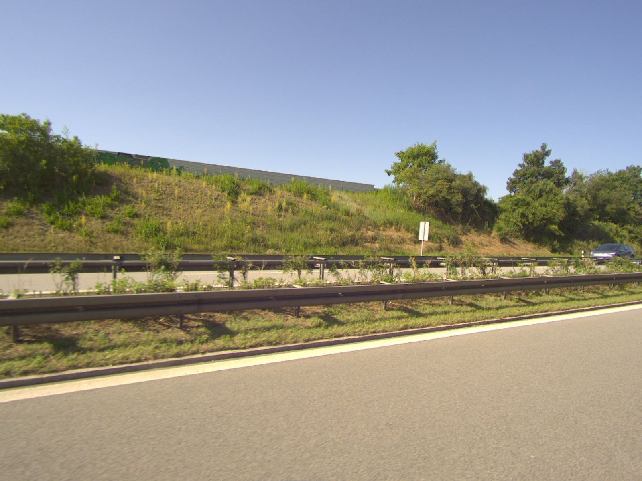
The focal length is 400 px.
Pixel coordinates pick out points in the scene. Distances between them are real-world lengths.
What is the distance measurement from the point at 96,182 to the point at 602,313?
2486cm

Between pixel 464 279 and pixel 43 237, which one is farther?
pixel 43 237

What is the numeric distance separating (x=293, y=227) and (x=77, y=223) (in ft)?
42.9

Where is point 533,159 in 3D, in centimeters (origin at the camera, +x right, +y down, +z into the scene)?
(3135, -1149, 6062)

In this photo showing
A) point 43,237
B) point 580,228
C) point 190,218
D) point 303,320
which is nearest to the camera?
point 303,320

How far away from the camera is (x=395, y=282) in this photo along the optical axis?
7.54 m

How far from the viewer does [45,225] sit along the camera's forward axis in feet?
62.7

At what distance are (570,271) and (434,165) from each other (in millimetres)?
31546

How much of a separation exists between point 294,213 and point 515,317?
2127 centimetres

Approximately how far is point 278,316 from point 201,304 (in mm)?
1404

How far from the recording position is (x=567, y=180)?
62.9 metres

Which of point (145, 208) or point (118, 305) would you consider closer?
point (118, 305)

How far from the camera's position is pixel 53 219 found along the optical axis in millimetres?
19474

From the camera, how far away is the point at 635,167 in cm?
8293

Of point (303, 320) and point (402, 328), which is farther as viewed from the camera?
point (402, 328)

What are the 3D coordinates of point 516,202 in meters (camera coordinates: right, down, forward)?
(21.71, -4.11, 45.49)

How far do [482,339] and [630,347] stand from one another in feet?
7.10

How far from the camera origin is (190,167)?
2968 centimetres

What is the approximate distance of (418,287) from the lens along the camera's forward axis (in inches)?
316

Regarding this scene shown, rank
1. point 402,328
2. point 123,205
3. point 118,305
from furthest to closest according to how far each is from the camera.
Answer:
point 123,205 > point 402,328 > point 118,305

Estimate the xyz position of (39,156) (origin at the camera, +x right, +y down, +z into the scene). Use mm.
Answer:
(-15572, -4450, 20976)

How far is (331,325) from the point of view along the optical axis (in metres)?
6.44

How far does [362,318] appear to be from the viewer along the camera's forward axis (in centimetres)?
692
